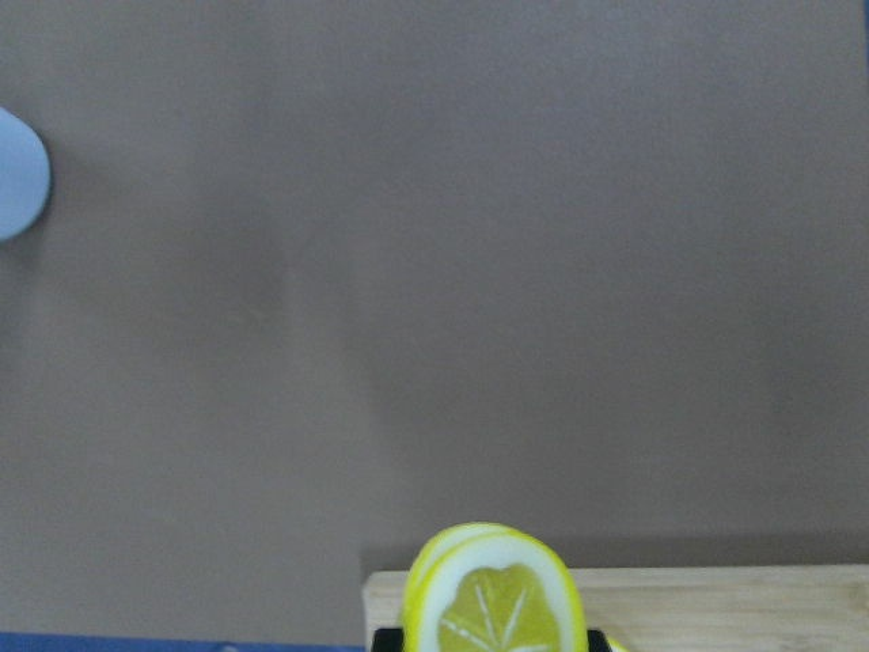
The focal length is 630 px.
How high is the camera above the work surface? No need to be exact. Approx. 26 centimetres.
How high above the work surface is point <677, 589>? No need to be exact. Approx. 2 centimetres.
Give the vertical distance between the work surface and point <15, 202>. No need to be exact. Approx. 2 centimetres.
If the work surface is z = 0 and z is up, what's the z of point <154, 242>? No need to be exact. Approx. 0 centimetres.
